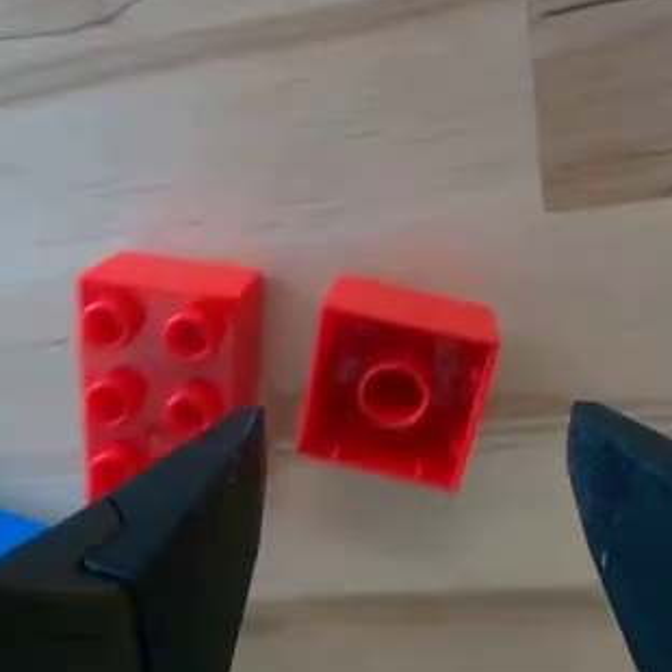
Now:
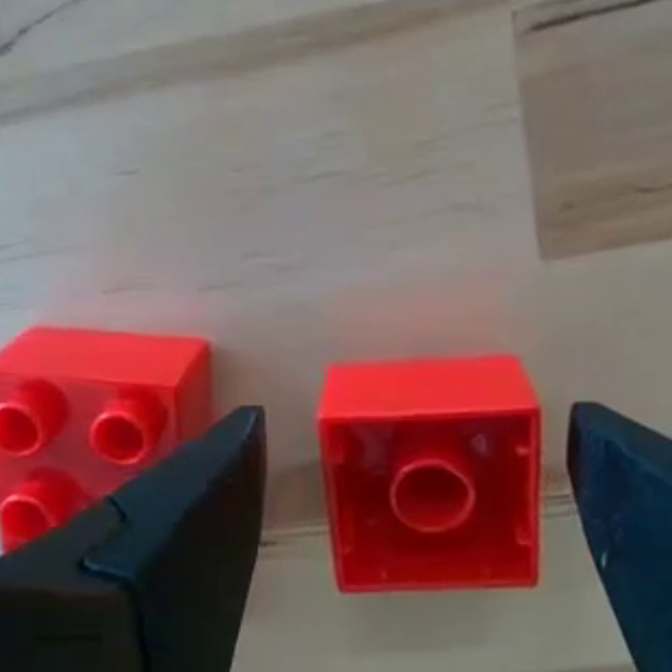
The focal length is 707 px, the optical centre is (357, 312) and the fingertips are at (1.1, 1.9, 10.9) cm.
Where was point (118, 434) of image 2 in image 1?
[185, 336]
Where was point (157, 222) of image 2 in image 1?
[228, 167]
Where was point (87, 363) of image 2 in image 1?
[165, 279]
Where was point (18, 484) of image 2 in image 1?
[102, 374]
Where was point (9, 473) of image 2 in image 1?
[96, 364]
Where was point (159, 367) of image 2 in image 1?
[223, 285]
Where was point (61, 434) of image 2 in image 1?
[140, 333]
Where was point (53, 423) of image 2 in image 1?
[134, 324]
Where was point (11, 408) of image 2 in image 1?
[102, 308]
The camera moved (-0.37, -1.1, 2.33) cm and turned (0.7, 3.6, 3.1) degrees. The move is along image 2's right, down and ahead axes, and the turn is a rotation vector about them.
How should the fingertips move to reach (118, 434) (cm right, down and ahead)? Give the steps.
Match in image 1: (185, 336)
Lens distortion: small
Corrected for the turn = (185, 336) rotated by (-0.7, -3.6, -3.1) degrees = (139, 356)
Disparity in y = 356 - 434 = -78 px
Pixels from centre = 356 - 312 = 44 px
Depth = (focal length · move down - pixels from centre · move ahead) / disparity = (707 · (-1.1) - 44 · 2.33) / (-78) = (-777.7 - 102.52) / (-78) = -880.22 / (-78) = 11.3 cm
Right of the camera = (x - centre x) · depth / focal length = (118 - 357) · 11.3 / 707 = -3.8 cm
Down from the camera = (y - centre y) · depth / focal length = (434 - 312) · 11.3 / 707 = 1.9 cm
From the fingertips = (right, down, depth) - fingertips = (-3.8, 1.9, 11.3) - (1.1, 1.9, 10.9) = (-4.9, 0.0, 0.4) cm
If I closed now, would that point be between the fingertips? maybe
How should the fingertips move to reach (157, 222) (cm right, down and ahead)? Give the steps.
Match in image 1: (228, 167)
Lens distortion: small
Corrected for the turn = (228, 167) rotated by (-0.7, -3.6, -3.1) degrees = (174, 182)
Disparity in y = 182 - 222 = -40 px
Pixels from centre = 182 - 312 = -130 px
Depth = (focal length · move down - pixels from centre · move ahead) / disparity = (707 · (-1.1) - (-130) · 2.33) / (-40) = (-777.7 - (-302.9)) / (-40) = -474.8 / (-40) = 11.9 cm
Right of the camera = (x - centre x) · depth / focal length = (157 - 357) · 11.9 / 707 = -3.4 cm
Down from the camera = (y - centre y) · depth / focal length = (222 - 312) · 11.9 / 707 = -1.5 cm
From the fingertips = (right, down, depth) - fingertips = (-3.4, -1.5, 11.9) - (1.1, 1.9, 10.9) = (-4.5, -3.4, 1.0) cm
If I closed now, would that point be between the fingertips? no
